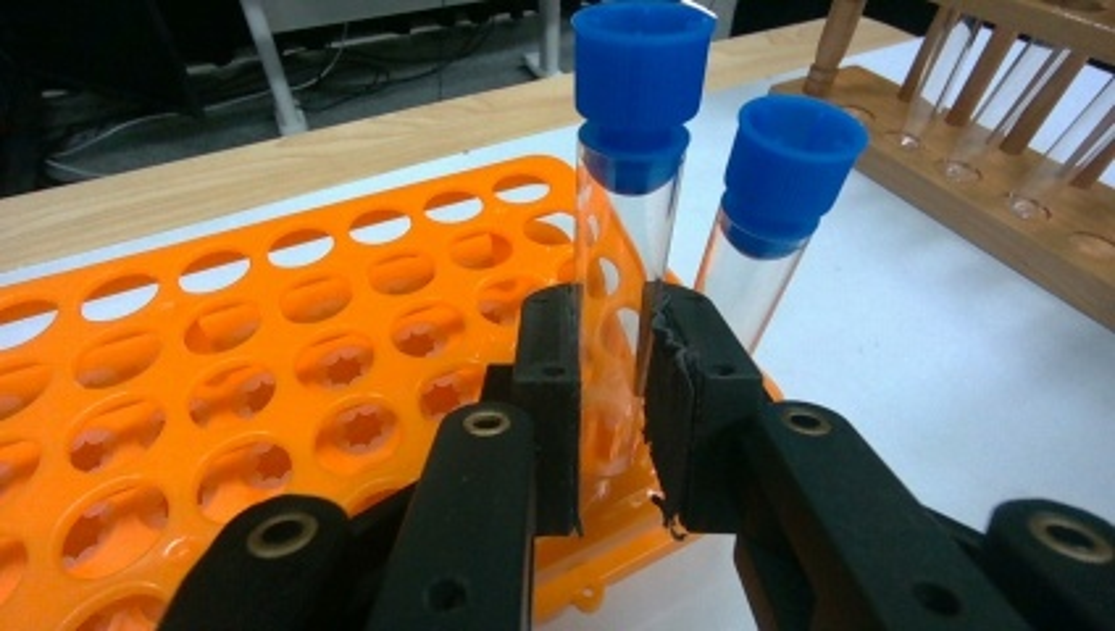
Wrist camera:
What displacement of the blue-capped test tube @ 645,40, in camera-frame left/right, up/down and forward/back, would make it coincide with the blue cap @ 800,145?
(A) 23 millimetres right, 3 millimetres down and 21 millimetres forward
(B) 23 millimetres left, 3 millimetres down and 21 millimetres forward
-> (A)
Is the blue cap @ 800,145 wider than 33 millimetres in width?
(A) Yes
(B) No
-> (B)
